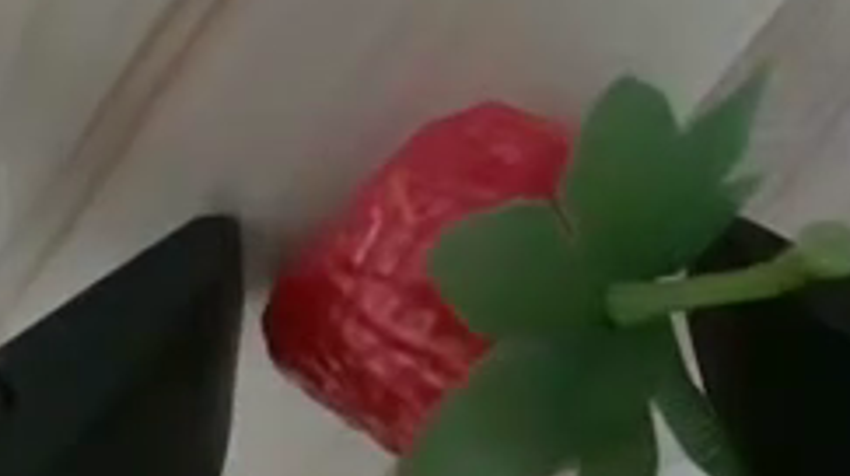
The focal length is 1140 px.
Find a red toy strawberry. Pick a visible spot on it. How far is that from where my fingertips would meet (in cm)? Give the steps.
Where the fingertips would meet: at (471, 275), depth ≈ 11.0 cm
Red toy strawberry: at (411, 274), depth ≈ 9.9 cm
Ahead = object depth - fingertip depth = 9.9 - 11.0 = -1.1 cm
Right of the fingertips ≈ -0.6 cm
Down from the fingertips ≈ -0.2 cm
Total distance = √(ahead² + right² + down²) = √((-1.1)² + (-0.6)² + (-0.2)²) = 1.3 cm
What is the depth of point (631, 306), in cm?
9.9
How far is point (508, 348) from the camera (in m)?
0.099
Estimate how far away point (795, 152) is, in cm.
11.1
